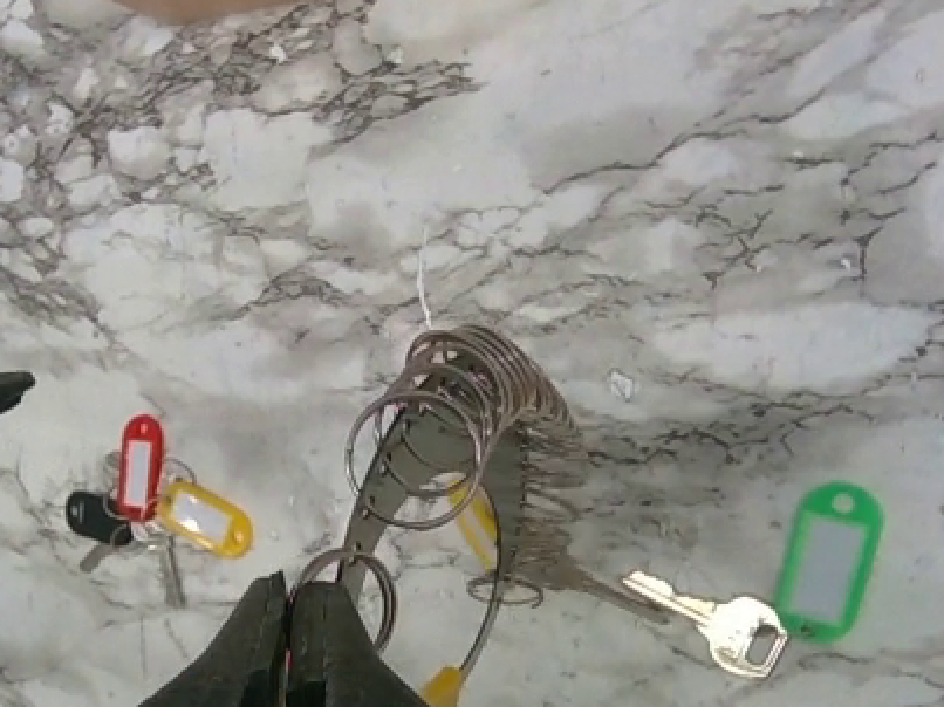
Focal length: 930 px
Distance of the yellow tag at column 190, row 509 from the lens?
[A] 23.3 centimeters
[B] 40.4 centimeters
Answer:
[B] 40.4 centimeters
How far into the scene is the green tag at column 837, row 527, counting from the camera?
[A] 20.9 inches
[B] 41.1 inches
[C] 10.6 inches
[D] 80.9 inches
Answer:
[C] 10.6 inches
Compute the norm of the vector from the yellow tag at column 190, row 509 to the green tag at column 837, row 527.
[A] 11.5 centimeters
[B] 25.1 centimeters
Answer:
[B] 25.1 centimeters
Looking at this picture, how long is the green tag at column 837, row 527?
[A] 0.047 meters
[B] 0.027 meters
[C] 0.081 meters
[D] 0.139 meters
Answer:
[A] 0.047 meters
